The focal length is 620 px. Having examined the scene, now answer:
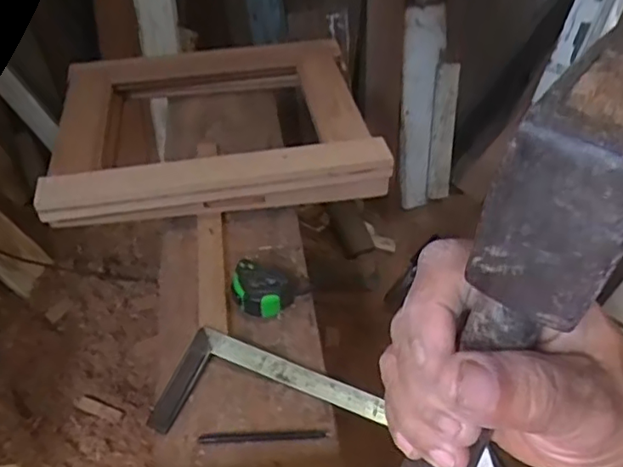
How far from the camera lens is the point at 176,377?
693 mm

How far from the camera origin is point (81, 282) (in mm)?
1453

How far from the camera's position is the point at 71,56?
1.517m

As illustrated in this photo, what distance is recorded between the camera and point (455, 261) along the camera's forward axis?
0.745 feet

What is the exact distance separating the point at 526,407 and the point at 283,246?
2.228 ft

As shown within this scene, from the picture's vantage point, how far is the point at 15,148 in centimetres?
175.3

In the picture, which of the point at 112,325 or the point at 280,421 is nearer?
the point at 280,421

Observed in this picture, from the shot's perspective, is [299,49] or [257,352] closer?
[257,352]

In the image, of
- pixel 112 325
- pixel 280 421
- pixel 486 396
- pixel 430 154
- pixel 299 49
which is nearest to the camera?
pixel 486 396

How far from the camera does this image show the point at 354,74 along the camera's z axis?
155.9cm

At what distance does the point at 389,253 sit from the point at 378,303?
18.6 cm

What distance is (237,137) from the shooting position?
1.012m

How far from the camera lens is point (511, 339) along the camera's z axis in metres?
0.206

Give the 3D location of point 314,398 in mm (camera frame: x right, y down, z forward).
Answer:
(4, 188, 699)

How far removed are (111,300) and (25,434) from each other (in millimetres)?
351

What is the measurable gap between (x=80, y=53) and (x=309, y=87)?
80.6cm

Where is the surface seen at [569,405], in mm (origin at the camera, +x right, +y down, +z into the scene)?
(85, 57, 204)

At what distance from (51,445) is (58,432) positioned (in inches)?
1.25

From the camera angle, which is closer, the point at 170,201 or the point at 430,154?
the point at 170,201

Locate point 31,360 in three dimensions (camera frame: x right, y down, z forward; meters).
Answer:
(-0.604, 0.274, 1.326)

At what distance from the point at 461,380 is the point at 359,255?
160.5 cm

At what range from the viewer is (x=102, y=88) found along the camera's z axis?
1000mm

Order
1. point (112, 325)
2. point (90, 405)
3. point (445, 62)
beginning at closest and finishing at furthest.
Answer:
point (90, 405) → point (112, 325) → point (445, 62)
